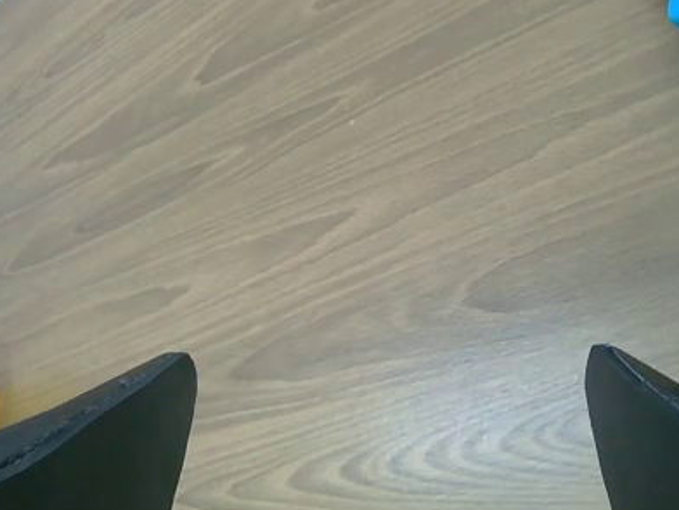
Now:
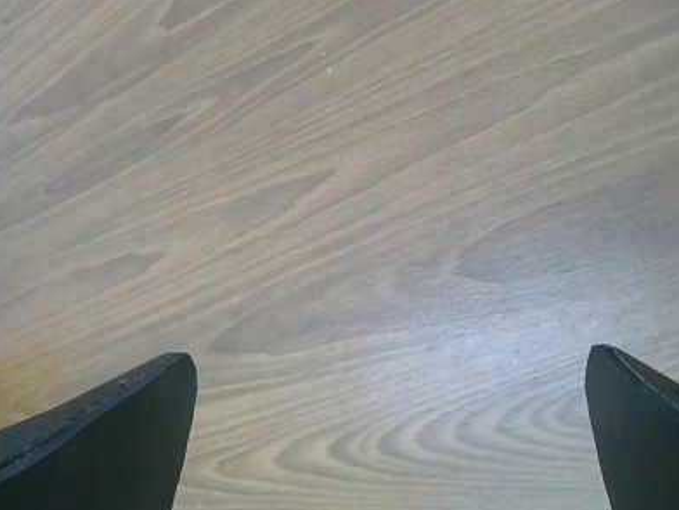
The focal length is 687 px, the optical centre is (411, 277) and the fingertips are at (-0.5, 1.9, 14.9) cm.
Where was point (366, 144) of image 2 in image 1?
[384, 188]
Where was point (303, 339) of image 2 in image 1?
[320, 366]
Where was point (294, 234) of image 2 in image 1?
[315, 269]
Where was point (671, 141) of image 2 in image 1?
[660, 186]
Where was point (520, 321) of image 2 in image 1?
[524, 347]
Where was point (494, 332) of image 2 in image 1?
[500, 357]
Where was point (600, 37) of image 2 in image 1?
[597, 96]
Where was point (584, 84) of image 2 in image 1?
[583, 136]
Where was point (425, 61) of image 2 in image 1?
[440, 115]
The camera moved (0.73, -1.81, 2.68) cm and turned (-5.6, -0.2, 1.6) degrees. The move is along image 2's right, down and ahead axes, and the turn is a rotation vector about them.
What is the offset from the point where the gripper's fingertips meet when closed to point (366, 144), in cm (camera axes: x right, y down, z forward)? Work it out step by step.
Match in image 1: (384, 188)
Lens distortion: small
Corrected for the turn = (384, 188) rotated by (5.6, 0.2, -1.6) degrees = (382, 119)
Disparity in y = 119 - 144 = -25 px
Pixels from centre = 119 - 277 = -158 px
Depth = (focal length * move down - pixels from centre * move ahead) / disparity = (687 * (-1.81) - (-158) * 2.68) / (-25) = (-1243.47 - (-423.44)) / (-25) = -820.03 / (-25) = 32.8 cm
Right of the camera = (x - centre x) * depth / focal length = (366 - 411) * 32.8 / 687 = -2.1 cm
Down from the camera = (y - centre y) * depth / focal length = (144 - 277) * 32.8 / 687 = -6.3 cm
Offset = (right, down, depth) - fingertips = (-2.1, -6.3, 32.8) - (-0.5, 1.9, 14.9) = (-1.6, -8.2, 17.9) cm
Is that point where the fingertips would close? no
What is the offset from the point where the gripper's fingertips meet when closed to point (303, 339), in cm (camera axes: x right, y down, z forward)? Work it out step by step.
Match in image 1: (320, 366)
Lens distortion: small
Corrected for the turn = (320, 366) rotated by (5.6, 0.2, -1.6) degrees = (325, 301)
Disparity in y = 301 - 339 = -38 px
Pixels from centre = 301 - 277 = 24 px
Depth = (focal length * move down - pixels from centre * move ahead) / disparity = (687 * (-1.81) - 24 * 2.68) / (-38) = (-1243.47 - 64.32) / (-38) = -1307.79 / (-38) = 34.4 cm
Right of the camera = (x - centre x) * depth / focal length = (303 - 411) * 34.4 / 687 = -5.4 cm
Down from the camera = (y - centre y) * depth / focal length = (339 - 277) * 34.4 / 687 = 3.1 cm
Offset = (right, down, depth) - fingertips = (-5.4, 3.1, 34.4) - (-0.5, 1.9, 14.9) = (-4.9, 1.2, 19.5) cm
Is that point where the fingertips would close? no
